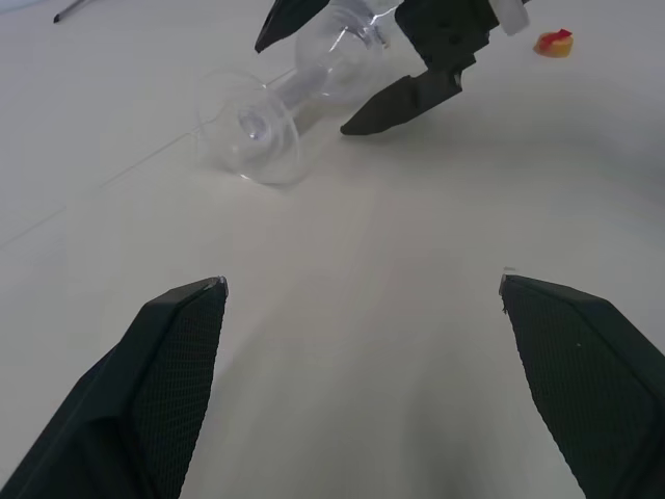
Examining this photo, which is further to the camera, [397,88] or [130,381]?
[397,88]

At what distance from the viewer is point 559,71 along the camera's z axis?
1.137 feet

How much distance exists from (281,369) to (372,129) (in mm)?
157

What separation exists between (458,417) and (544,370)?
64 mm

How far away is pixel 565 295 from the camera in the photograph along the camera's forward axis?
8.0 cm

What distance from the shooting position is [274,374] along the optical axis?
0.152 metres

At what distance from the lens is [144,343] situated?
66mm

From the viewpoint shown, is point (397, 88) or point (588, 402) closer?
point (588, 402)

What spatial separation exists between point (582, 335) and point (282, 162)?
8.32 inches

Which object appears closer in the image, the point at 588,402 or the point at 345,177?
the point at 588,402

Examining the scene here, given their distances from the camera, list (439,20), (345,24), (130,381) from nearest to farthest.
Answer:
(130,381) → (439,20) → (345,24)

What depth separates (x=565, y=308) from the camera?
0.251 ft

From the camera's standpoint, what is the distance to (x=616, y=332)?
0.068 meters

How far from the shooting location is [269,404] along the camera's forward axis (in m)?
0.140

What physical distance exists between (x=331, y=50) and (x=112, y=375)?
27.3cm

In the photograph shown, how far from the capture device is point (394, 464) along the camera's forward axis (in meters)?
0.136

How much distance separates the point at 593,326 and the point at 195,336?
7.3 cm

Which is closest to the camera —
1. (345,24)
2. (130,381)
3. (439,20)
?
(130,381)

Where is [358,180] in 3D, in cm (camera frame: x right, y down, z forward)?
(1.6, -4.3, 25.1)

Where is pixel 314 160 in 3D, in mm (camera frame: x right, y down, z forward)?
(-12, -59, 265)

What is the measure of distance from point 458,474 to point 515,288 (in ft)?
0.238

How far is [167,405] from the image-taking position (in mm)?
67

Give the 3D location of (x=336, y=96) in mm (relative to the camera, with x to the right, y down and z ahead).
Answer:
(2, -114, 299)
